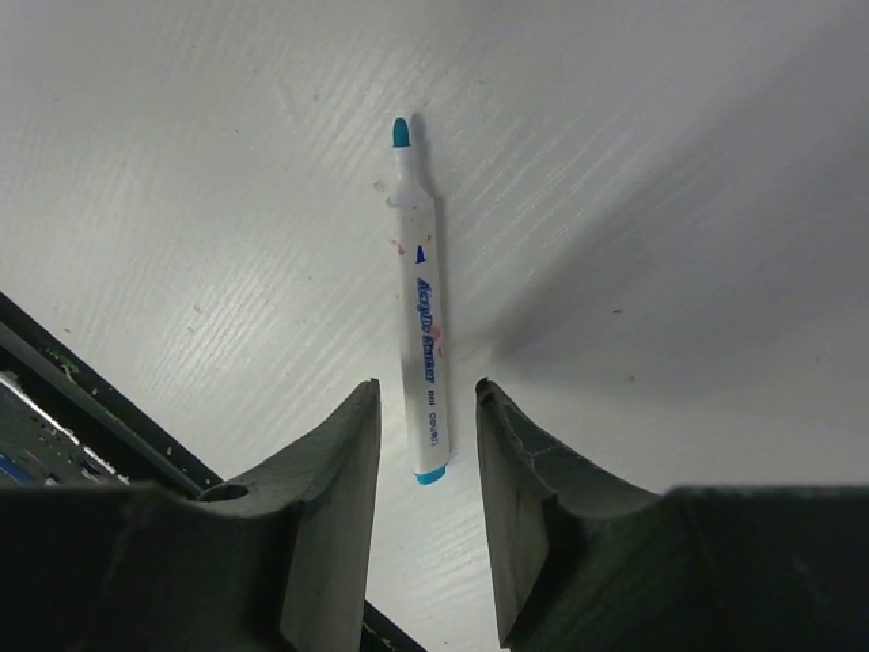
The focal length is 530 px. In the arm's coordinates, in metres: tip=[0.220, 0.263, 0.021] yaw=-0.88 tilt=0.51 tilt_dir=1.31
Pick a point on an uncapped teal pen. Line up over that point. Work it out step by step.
Uncapped teal pen: at (422, 299)
Going straight down, the gripper lands at: (433, 378)
Error right in the image ≈ -0.002 m
Error up in the image ≈ 0.025 m
Image right, in the arm's axes = (cos(yaw), sin(yaw)) = (cos(-0.88), sin(-0.88)) = (0.637, -0.771)
Image up, in the arm's axes = (-sin(yaw), cos(yaw)) = (0.771, 0.637)
Move = error right · image right + error up · image up = -0.002 · (0.637, -0.771) + 0.025 · (0.771, 0.637) = (0.018, 0.017) m
Goal = tip + move = (0.220, 0.263) + (0.018, 0.017) = (0.238, 0.280) m
Length of the move = √(0.018² + 0.017²) = 0.025 m
Lined up before moving (within 0.02 m)? 0.025 ≥ 0.02, so no
